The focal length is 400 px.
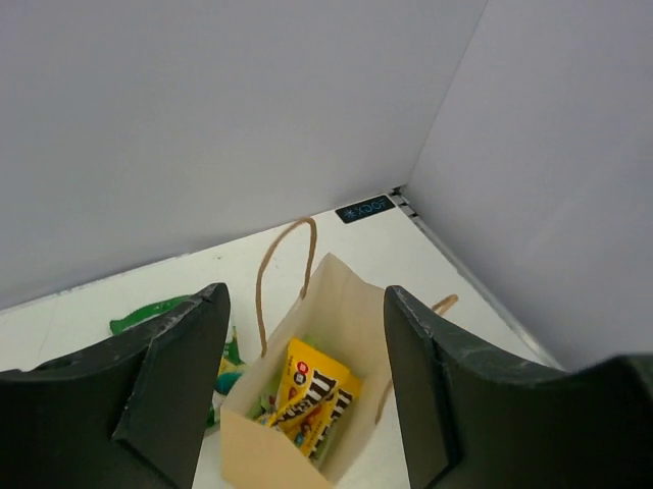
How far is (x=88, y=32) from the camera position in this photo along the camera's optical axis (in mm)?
312

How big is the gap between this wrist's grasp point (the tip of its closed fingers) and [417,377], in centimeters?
6.1

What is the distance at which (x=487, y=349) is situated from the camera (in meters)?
0.085

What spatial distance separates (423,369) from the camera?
9.2cm

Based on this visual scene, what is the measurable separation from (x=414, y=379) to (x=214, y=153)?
418 millimetres

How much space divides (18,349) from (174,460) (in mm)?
452

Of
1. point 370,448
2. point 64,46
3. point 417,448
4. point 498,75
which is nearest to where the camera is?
point 417,448

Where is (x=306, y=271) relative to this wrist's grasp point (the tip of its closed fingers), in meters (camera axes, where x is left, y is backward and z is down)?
(0.012, -0.418, 0.016)

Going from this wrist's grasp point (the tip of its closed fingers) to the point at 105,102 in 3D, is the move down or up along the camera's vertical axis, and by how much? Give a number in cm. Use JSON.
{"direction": "up", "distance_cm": 14.9}

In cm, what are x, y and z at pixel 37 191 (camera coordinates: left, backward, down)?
(27.4, -38.5, -5.6)

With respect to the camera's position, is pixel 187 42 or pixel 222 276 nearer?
pixel 187 42

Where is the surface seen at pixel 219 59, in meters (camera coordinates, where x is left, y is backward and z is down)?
(0.096, -0.386, -0.183)

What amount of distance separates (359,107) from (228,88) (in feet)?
0.631

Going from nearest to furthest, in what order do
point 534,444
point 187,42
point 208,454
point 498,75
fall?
point 534,444 → point 187,42 → point 208,454 → point 498,75

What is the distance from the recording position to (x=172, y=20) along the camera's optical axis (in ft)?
1.110

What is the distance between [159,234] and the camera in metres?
0.515

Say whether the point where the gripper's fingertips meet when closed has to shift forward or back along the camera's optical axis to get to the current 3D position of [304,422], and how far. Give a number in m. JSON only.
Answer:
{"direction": "forward", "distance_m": 0.191}

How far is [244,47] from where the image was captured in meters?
0.389

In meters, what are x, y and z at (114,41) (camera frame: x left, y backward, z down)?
(0.168, -0.326, -0.171)

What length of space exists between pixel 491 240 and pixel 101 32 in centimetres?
55.7

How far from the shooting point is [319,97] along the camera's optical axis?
1.595 ft

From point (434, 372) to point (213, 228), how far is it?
507 mm

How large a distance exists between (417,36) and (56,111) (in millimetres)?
408

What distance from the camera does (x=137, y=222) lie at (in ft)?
1.577

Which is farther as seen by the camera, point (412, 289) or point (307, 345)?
point (412, 289)

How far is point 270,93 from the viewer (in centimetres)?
44.5

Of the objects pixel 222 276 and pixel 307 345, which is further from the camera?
pixel 222 276
